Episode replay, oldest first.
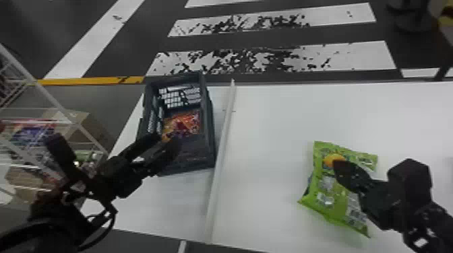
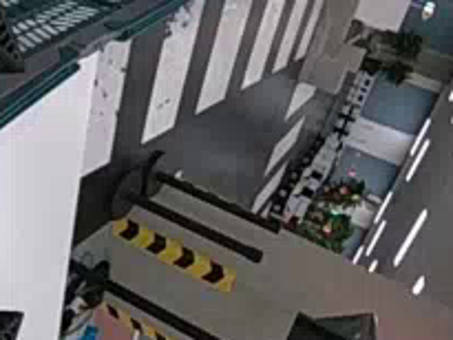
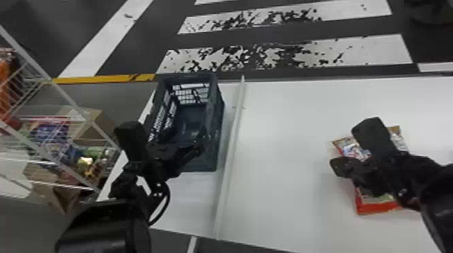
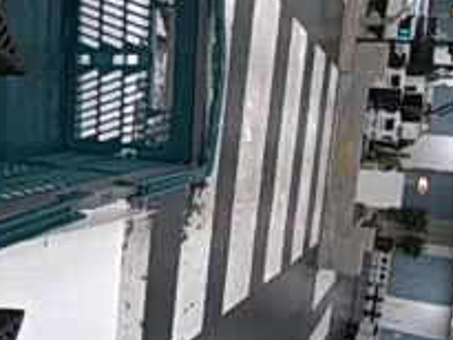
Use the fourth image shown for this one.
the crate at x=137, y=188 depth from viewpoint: 0.33 m
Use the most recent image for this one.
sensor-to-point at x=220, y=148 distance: 2.86 m
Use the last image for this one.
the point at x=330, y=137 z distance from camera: 6.21 m
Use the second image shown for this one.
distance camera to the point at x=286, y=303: 2.72 m
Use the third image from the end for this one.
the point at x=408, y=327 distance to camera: 2.80 m
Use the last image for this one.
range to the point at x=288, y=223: 4.66 m
